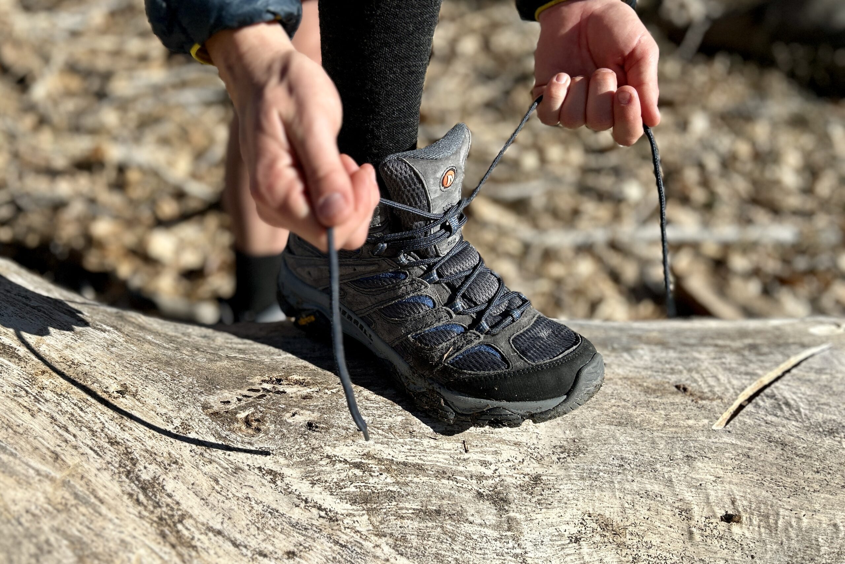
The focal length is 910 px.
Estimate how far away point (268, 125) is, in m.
0.51
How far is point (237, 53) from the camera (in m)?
0.54
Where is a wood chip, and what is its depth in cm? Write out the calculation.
Position in the image: (766, 382)
Edges: (713, 425), (828, 342)
Size in pixels = √((828 - 713)² + (425 - 342)²) = 142 px
Real size ≈ 12.2 cm
Depth = focal length × real size / size in pixels = 910 × 12.2 / 142 = 78.2 cm
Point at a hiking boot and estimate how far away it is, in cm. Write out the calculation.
Position in the image: (443, 304)
Edges: (290, 236), (562, 413)
Size in pixels = √((562 - 290)² + (413 - 236)²) = 325 px
Real size ≈ 25.2 cm
Depth = focal length × real size / size in pixels = 910 × 25.2 / 325 = 70.6 cm
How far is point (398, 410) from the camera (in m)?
0.71
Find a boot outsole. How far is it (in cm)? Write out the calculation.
Position in the image: (442, 395)
Edges: (282, 309), (579, 406)
Size in pixels = √((579 - 282)² + (406 - 309)²) = 312 px
Real size ≈ 23.7 cm
Depth = focal length × real size / size in pixels = 910 × 23.7 / 312 = 69.1 cm
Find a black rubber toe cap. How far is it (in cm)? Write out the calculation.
Position in the image: (523, 379)
Edges: (447, 387), (592, 357)
Size in pixels = √((592 - 447)² + (387 - 357)²) = 148 px
Real size ≈ 11.1 cm
Depth = focal length × real size / size in pixels = 910 × 11.1 / 148 = 68.2 cm
